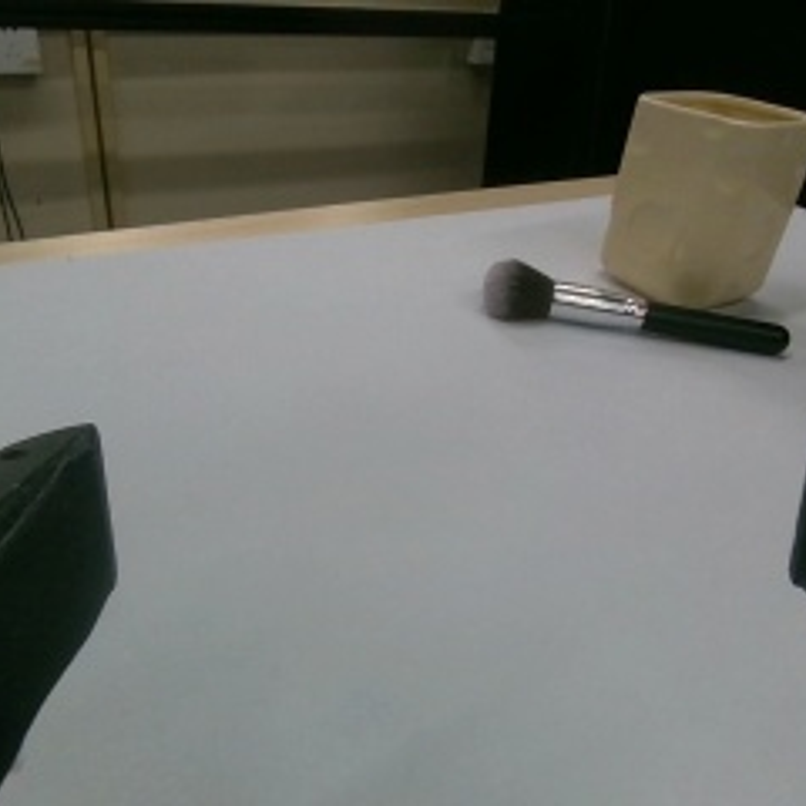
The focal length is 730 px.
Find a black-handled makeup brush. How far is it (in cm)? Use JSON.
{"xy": [525, 293], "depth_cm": 39.2}
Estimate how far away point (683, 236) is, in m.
0.41
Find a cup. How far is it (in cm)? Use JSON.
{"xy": [717, 156], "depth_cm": 37.8}
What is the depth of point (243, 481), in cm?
26.9
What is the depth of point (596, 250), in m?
0.51
